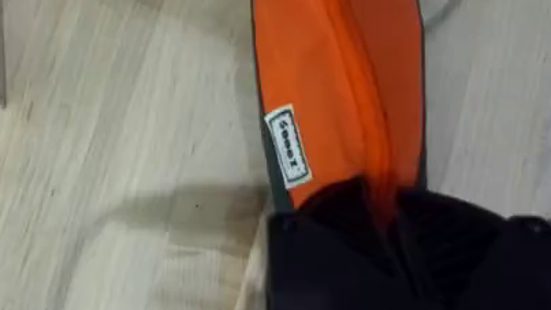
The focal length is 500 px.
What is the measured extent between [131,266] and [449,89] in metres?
0.20

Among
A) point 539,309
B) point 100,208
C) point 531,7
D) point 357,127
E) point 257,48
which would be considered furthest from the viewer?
point 531,7

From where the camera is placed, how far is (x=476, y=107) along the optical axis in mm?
286

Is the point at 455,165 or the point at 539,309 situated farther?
the point at 455,165

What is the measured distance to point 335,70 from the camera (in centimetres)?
20.5

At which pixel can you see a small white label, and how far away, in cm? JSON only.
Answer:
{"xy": [289, 149], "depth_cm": 23.5}

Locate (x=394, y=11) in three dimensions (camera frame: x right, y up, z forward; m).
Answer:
(0.054, 0.066, 0.233)

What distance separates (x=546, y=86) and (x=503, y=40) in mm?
35

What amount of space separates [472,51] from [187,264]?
7.92 inches

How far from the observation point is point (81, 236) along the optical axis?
0.27 m

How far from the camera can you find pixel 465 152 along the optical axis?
28.1 cm

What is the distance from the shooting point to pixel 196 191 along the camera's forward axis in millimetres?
277

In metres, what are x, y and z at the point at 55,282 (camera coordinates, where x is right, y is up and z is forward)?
(-0.121, -0.070, 0.269)

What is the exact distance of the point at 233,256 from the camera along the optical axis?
0.889 feet

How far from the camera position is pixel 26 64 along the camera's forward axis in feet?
0.95

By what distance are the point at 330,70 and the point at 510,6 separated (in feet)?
0.50

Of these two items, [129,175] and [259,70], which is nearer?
[259,70]

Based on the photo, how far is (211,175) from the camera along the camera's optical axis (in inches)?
10.96
